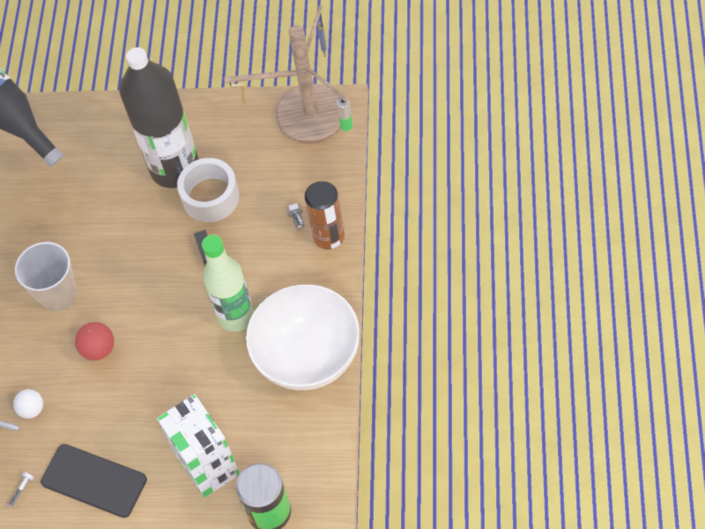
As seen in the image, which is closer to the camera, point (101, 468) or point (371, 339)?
point (101, 468)

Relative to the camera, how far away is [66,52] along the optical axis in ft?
10.965

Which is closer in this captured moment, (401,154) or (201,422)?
(201,422)

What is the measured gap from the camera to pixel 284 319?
7.372 ft

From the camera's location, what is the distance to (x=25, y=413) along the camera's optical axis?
2.188m

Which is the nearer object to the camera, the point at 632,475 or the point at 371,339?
the point at 632,475

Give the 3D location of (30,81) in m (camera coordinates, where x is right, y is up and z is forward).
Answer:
(-0.754, 0.428, 3.308)

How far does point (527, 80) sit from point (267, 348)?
4.050 ft

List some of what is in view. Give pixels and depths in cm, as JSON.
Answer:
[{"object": "box", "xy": [198, 445], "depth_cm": 201.0}]

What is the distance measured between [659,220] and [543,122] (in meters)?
0.350

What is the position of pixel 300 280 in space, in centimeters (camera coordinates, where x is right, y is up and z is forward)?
(-8.4, -2.7, 230.1)

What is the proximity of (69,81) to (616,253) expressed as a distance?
1.324 m

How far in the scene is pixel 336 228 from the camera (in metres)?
2.275

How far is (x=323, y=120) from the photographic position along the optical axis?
2435 mm

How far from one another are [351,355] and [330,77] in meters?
1.204

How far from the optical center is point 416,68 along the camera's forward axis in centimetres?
323.8

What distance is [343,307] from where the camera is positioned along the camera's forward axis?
221.5 centimetres

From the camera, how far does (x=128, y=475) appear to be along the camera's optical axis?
7.054 ft
